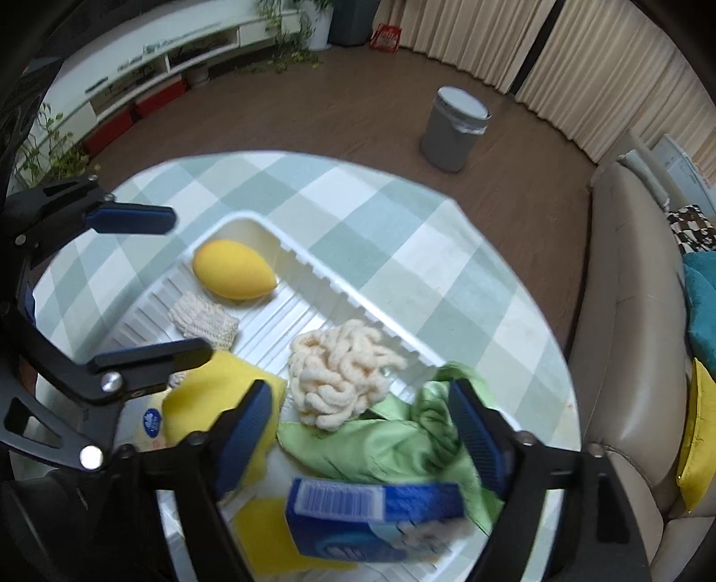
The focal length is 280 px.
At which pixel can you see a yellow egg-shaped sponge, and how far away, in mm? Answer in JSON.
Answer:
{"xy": [233, 276], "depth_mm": 159}

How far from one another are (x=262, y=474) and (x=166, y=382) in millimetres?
100

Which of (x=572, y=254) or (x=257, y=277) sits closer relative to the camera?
(x=257, y=277)

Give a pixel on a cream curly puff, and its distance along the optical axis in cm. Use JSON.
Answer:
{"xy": [343, 378], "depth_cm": 11.7}

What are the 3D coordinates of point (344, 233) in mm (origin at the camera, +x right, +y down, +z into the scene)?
(-12, -64, 220)

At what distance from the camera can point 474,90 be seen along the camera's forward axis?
1.387m

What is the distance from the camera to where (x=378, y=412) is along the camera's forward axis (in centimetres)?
13.3

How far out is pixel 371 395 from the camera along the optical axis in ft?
0.388

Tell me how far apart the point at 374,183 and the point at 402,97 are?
1.384m

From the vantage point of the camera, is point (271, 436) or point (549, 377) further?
point (549, 377)

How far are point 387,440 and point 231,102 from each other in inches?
62.82

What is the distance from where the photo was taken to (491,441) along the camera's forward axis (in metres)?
0.070

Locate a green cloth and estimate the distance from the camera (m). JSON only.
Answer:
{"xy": [389, 434], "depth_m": 0.122}

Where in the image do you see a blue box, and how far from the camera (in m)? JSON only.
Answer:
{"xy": [376, 519], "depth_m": 0.082}

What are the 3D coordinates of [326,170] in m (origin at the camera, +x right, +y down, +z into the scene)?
(-0.032, -0.138, 0.245)

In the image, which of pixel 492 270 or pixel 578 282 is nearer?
pixel 492 270

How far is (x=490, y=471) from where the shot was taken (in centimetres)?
6.6

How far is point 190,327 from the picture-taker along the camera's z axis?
0.154 metres

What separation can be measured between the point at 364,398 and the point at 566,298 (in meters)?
1.008

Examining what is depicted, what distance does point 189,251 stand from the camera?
0.537ft

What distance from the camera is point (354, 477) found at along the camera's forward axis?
0.361 feet
